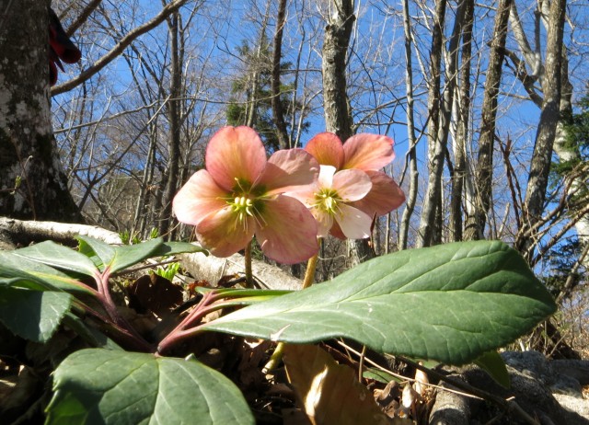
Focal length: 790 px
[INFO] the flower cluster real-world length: 9.4 cm.
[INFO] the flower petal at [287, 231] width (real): 2.5 cm.
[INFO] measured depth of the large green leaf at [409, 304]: 26.6 cm.
